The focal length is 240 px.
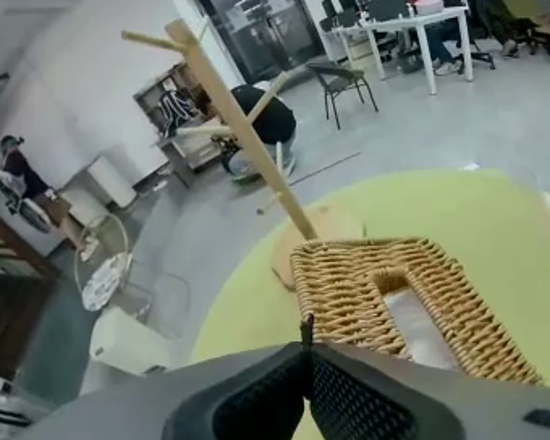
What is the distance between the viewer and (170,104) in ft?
7.940

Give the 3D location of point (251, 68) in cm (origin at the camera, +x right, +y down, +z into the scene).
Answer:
(-52.7, -306.0, 452.4)

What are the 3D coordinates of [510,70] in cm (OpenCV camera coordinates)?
(241.7, -161.8, 163.9)

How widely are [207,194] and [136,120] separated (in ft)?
4.534

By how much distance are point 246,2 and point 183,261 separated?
4.790 meters

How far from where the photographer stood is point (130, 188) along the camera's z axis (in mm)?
3002

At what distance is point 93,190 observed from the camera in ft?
10.443

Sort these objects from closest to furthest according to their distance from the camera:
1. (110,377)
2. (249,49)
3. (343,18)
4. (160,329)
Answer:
(110,377), (160,329), (343,18), (249,49)

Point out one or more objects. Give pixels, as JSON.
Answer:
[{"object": "wicker box", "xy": [431, 303]}]

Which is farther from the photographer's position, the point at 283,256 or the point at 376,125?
the point at 376,125

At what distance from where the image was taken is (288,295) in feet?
1.110

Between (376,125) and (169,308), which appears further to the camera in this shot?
(376,125)

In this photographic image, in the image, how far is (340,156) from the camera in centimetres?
193.6

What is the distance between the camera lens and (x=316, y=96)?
10.936ft

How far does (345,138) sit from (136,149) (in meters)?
2.612

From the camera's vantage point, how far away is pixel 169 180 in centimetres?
279.7

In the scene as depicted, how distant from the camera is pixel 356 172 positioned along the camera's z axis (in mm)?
1699

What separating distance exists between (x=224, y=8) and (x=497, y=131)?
4948mm
